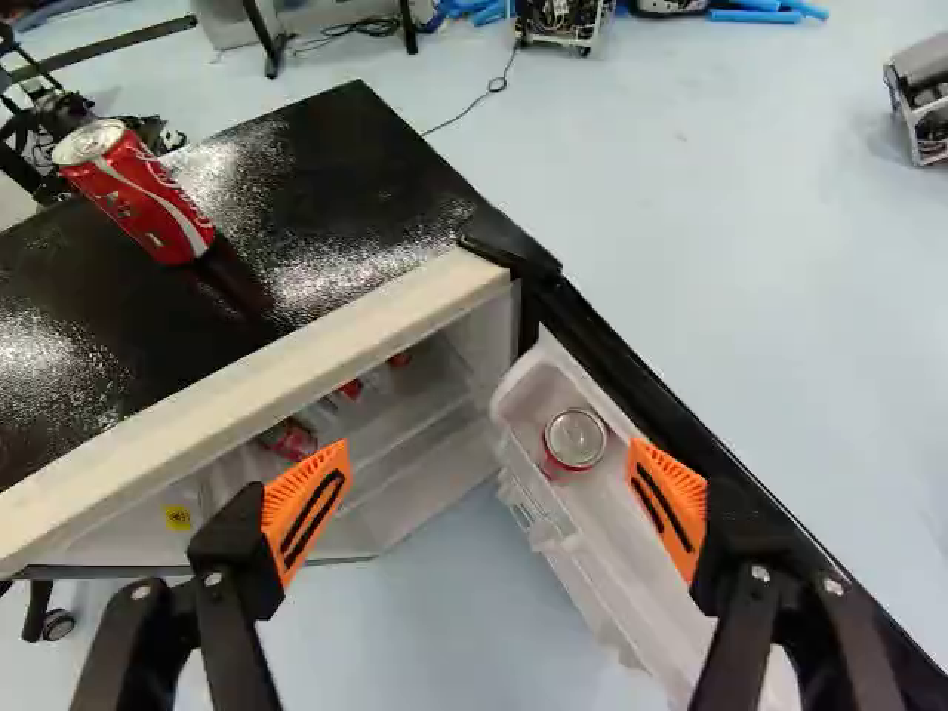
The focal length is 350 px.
Q: What width must the gripper clear to close on the red drink can? Use cm.
A: Roughly 5.3 centimeters
